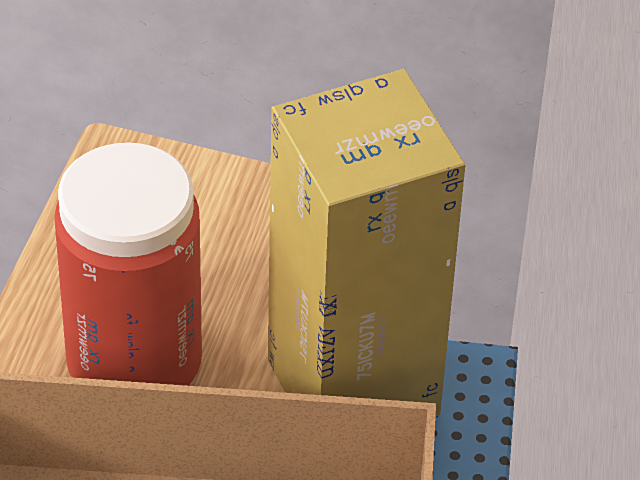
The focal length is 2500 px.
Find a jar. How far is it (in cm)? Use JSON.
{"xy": [130, 266], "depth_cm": 122.6}
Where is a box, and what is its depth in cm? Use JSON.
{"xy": [362, 242], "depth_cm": 118.2}
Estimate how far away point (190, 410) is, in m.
1.241
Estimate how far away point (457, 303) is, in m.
1.834
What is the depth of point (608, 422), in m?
2.487
